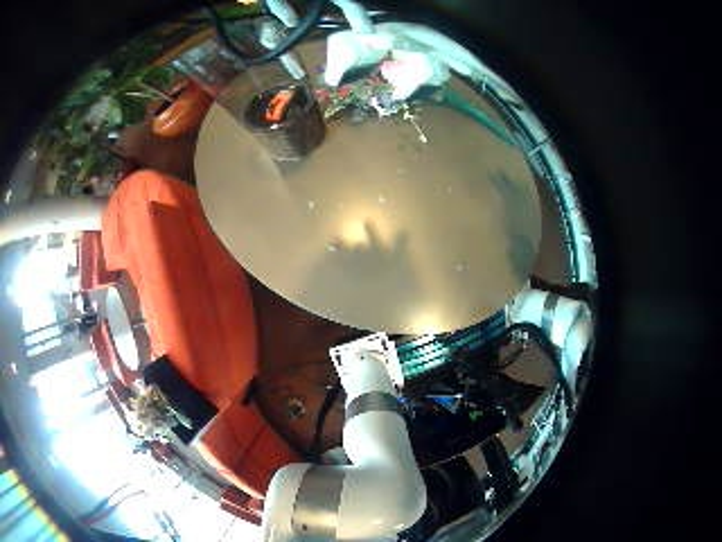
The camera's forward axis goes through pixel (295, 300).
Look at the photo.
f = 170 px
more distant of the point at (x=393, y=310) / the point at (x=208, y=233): The point at (x=208, y=233)
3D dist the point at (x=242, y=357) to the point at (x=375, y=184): 38 inches
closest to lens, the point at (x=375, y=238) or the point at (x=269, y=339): The point at (x=375, y=238)
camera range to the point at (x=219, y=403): 29 inches
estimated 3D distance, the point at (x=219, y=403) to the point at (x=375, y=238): 37 inches
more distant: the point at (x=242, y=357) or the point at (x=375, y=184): The point at (x=242, y=357)
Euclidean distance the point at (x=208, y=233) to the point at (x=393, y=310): 36 inches
